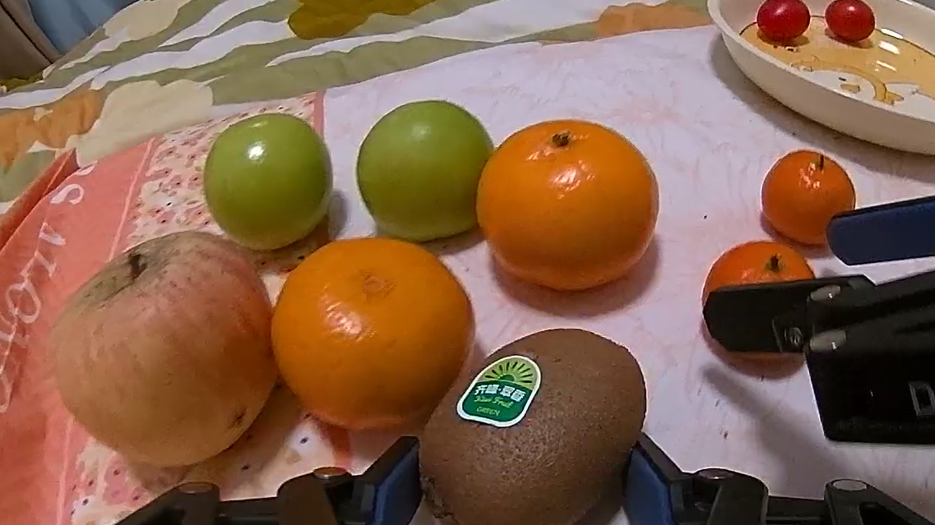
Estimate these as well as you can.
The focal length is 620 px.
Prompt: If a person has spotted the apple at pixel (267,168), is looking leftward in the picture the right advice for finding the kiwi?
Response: no

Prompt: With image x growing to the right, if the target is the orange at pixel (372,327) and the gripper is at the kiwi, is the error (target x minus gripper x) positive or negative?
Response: negative

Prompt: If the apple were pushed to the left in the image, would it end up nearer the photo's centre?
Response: no

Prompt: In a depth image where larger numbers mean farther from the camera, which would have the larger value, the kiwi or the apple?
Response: the apple

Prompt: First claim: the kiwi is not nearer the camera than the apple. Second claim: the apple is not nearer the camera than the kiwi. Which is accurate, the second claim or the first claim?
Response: the second claim

